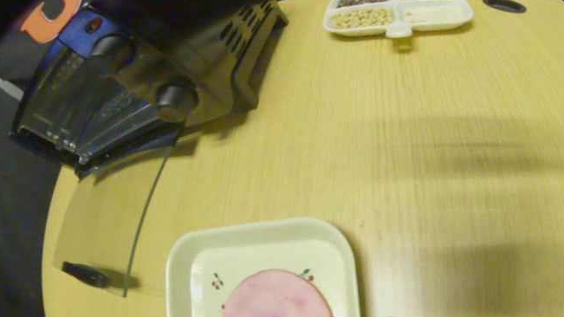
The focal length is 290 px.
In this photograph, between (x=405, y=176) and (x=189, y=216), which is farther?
(x=189, y=216)

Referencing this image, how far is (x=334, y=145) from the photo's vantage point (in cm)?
19.7

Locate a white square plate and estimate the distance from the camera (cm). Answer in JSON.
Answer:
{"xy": [212, 281], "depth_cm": 18.2}

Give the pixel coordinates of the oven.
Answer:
(142, 64)

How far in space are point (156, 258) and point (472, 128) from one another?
11.50 inches

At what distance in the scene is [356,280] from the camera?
0.457ft

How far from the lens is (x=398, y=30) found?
0.701 feet

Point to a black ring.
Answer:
(504,5)

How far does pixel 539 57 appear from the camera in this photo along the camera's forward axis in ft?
0.514

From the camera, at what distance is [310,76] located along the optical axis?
0.835 ft

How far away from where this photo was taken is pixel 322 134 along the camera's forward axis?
0.208 metres

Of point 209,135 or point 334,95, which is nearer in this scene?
point 334,95

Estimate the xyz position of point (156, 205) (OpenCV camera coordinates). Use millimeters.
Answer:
(-134, 47, 267)

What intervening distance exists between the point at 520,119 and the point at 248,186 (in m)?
0.212

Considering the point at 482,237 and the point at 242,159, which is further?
the point at 242,159

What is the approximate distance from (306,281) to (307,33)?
30.5cm

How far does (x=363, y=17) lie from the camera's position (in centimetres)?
26.1

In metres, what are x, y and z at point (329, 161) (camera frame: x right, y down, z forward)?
(0.033, 0.002, 0.192)

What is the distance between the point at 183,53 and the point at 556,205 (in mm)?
279

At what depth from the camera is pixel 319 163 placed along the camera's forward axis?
0.640 feet
